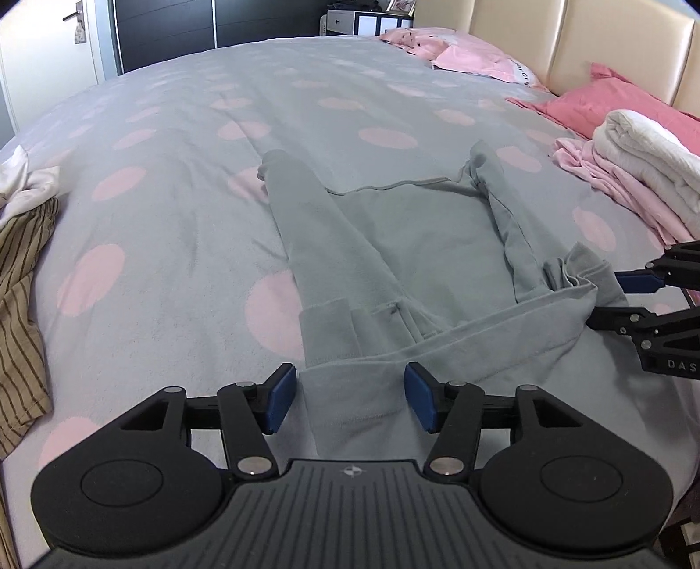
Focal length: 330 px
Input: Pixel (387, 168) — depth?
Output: 13.8in
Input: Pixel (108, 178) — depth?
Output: 14.3in
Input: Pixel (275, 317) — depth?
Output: 7.9in
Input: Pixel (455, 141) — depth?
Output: 16.7in
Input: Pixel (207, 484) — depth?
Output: 1.9in
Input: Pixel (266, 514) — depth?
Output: 1.7in
